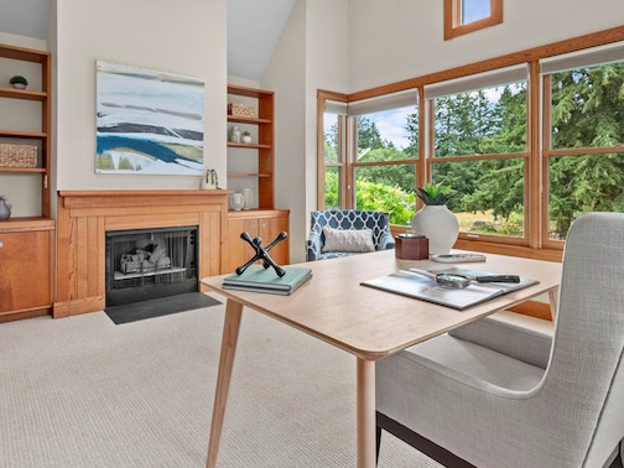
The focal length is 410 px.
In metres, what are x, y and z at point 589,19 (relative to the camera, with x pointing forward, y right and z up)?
(3.08, 2.10, 1.63)

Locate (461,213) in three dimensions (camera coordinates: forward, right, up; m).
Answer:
(4.04, 1.46, 0.21)

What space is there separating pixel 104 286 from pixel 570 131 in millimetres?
4152

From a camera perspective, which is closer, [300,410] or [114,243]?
[300,410]

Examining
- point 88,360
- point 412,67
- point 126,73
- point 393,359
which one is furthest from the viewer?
point 412,67

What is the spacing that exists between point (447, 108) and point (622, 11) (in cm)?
150

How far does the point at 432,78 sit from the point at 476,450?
3.77 meters

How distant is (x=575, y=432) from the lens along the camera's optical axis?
0.87 metres

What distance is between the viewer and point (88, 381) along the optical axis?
7.47 feet

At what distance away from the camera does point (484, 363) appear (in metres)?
1.39

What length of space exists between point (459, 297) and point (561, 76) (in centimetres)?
310

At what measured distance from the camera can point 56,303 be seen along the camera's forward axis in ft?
11.0

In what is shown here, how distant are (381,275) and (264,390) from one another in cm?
109

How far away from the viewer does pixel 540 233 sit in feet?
11.5

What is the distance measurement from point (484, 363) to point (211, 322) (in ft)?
7.84

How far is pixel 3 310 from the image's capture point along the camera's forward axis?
10.5 ft

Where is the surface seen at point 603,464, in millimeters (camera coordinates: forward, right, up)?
(1101, 744, -588)

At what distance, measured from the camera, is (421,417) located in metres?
1.14

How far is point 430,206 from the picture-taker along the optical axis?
6.22 ft

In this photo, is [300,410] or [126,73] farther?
[126,73]

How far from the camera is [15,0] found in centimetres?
341

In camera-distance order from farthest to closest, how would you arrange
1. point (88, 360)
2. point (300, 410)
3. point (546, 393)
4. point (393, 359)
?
point (88, 360), point (300, 410), point (393, 359), point (546, 393)

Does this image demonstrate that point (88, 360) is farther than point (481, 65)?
No
